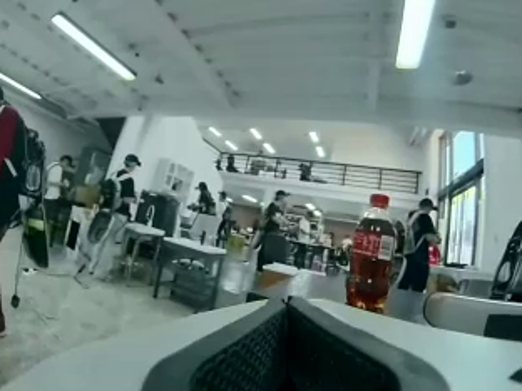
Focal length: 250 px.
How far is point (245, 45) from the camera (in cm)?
242.9
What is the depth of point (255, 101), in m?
3.330
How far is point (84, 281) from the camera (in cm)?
257.7
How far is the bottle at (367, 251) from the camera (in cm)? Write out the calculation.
Physical size ≈ 5.9 cm
Edge pixels: (352, 249), (394, 255)
Size in the image = √((394 - 352)² + (255 - 249)²) = 42 px
Distance from the camera = focal length × physical size / size in the image = 250 × 5.9 / 42 = 35.1 cm
